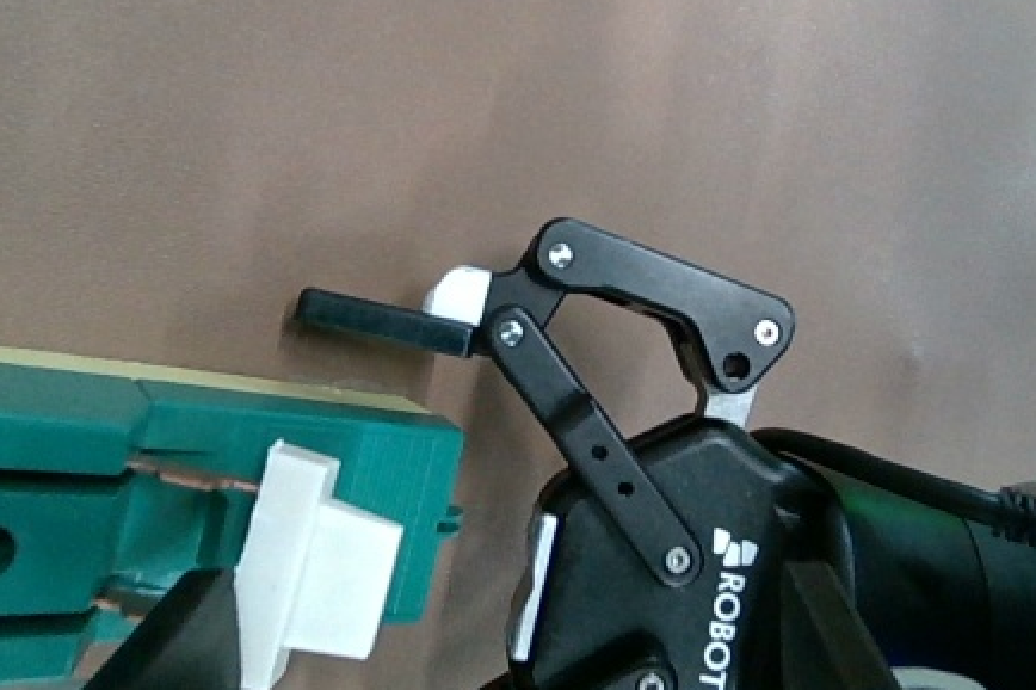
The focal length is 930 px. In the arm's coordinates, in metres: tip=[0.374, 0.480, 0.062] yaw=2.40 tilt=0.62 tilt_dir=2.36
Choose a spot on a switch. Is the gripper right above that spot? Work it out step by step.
Switch: pixel (44, 504)
Where the gripper would land: (410, 505)
Gap right in the picture ≈ -0.068 m
Gap up in the picture ≈ 0.024 m
Picture right, in the arm's axes = (cos(yaw), sin(yaw)) = (cos(2.40), sin(2.40)) = (-0.737, 0.675)
Picture up, in the arm's axes = (-sin(yaw), cos(yaw)) = (-0.675, -0.737)
Move = gap right × picture right + gap up × picture up = -0.068 × (-0.737, 0.675) + 0.024 × (-0.675, -0.737) = (0.034, -0.064) m
New position = tip + move = (0.374, 0.480) + (0.034, -0.064) = (0.408, 0.416) m
Distance to move = √(0.034² + (-0.064)²) = 0.072 m
Lined up (within 0.02 m)? 0.072 ≥ 0.02, so no
